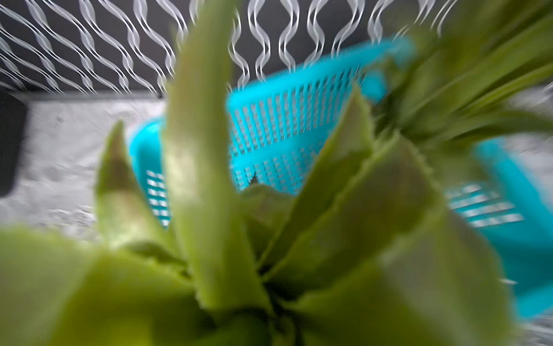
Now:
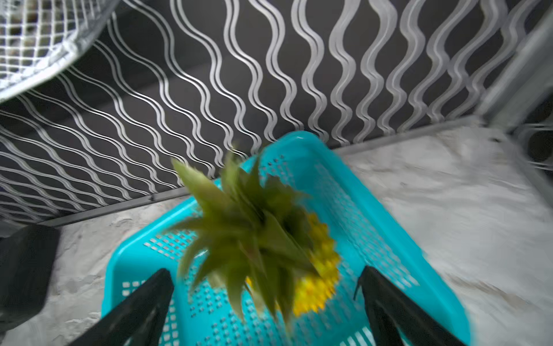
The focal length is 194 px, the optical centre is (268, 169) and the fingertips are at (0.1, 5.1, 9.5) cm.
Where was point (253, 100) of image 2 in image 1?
out of view
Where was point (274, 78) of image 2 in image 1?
out of view
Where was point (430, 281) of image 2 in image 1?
[539, 215]
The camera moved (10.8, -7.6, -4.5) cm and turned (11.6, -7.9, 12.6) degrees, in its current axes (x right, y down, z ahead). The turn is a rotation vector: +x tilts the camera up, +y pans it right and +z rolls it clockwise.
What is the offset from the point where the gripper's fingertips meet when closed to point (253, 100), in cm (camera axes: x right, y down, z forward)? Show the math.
Same point in image 1: out of view, so can't triangulate
Depth ≈ 31.3 cm
Right of the camera ≈ -2.6 cm
Down from the camera ≈ -10.5 cm
From the fingertips = (right, down, depth) − fingertips = (-2.6, -10.5, 31.3) − (0.1, 5.1, 9.5) = (-2.7, -15.6, 21.8) cm
Is that point where the fingertips would close? no
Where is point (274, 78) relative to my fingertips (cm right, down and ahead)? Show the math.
Same point in image 1: out of view, so can't triangulate
Depth ≈ 28.7 cm
Right of the camera ≈ 0.9 cm
Down from the camera ≈ -12.6 cm
From the fingertips = (right, down, depth) − fingertips = (0.9, -12.6, 28.7) − (0.1, 5.1, 9.5) = (0.8, -17.7, 19.2) cm
Is that point where the fingertips would close? no
